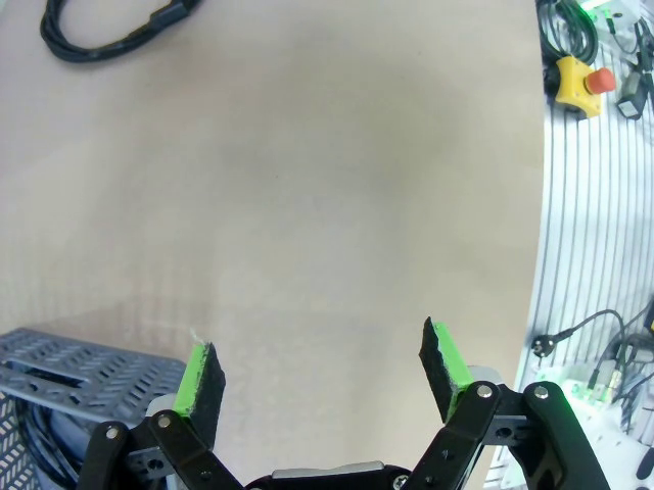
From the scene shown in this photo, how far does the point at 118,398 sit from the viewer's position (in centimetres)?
19.4

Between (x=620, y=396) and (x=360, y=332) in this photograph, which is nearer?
(x=360, y=332)

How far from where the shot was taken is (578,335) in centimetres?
50.9

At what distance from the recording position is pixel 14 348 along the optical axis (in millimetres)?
213

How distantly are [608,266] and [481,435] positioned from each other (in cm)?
62.6

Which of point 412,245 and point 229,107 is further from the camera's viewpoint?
point 412,245

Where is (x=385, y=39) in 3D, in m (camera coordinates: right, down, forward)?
(0.051, -0.187, 0.289)

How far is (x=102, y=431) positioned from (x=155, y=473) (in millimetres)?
19

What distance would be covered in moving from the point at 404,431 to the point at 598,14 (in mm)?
730

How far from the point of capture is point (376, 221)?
0.302m

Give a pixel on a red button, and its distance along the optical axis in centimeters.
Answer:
[603, 81], 37.9 centimeters

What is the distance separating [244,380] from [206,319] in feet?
0.203

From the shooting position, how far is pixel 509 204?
31.8 centimetres

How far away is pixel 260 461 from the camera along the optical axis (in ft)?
1.004

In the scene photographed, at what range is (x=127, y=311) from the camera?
0.279 meters

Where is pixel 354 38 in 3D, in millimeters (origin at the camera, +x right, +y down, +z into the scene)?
(23, -185, 285)

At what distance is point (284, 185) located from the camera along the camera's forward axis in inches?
11.37

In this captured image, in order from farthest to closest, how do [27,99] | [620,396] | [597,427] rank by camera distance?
[620,396] → [597,427] → [27,99]
